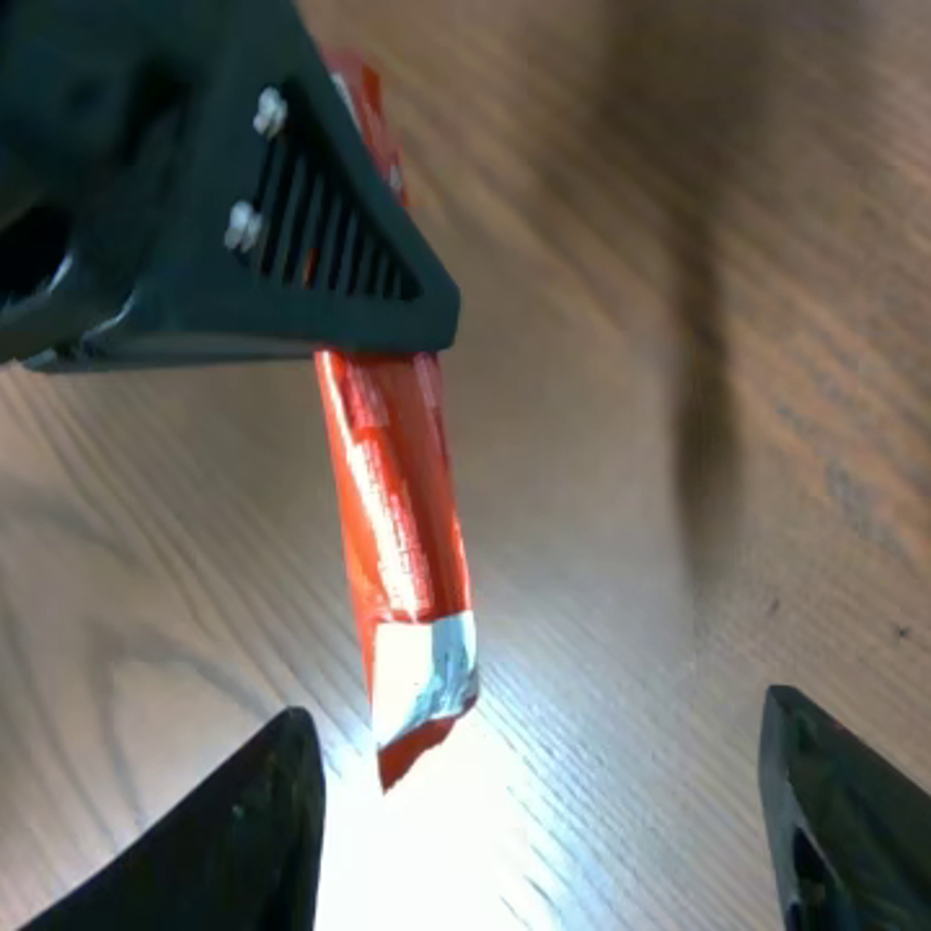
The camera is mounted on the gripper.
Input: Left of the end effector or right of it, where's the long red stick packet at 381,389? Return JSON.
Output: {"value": "left"}
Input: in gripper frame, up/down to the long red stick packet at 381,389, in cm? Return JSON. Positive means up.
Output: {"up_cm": 1.6}
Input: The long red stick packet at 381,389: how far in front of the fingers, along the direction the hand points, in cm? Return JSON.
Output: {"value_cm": 8.3}
